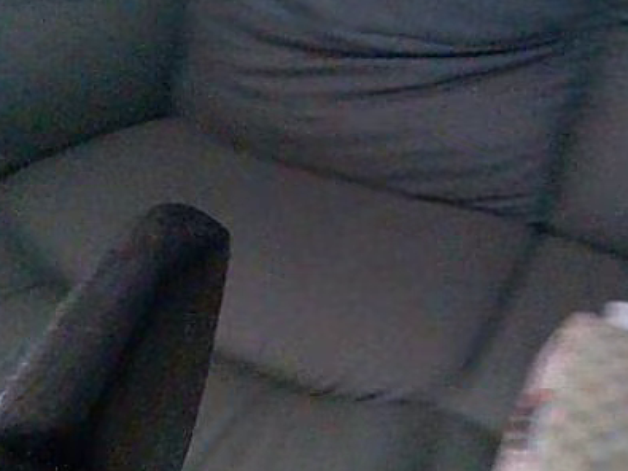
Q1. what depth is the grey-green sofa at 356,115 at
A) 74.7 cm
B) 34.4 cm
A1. A)

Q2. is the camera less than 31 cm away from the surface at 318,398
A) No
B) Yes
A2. A)

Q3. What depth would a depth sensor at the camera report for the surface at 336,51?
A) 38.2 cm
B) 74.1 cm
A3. B)

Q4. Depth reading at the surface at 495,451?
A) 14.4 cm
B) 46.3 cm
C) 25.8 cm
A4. B)

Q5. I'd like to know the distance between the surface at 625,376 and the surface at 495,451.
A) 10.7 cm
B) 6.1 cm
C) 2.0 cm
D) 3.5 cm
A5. A)

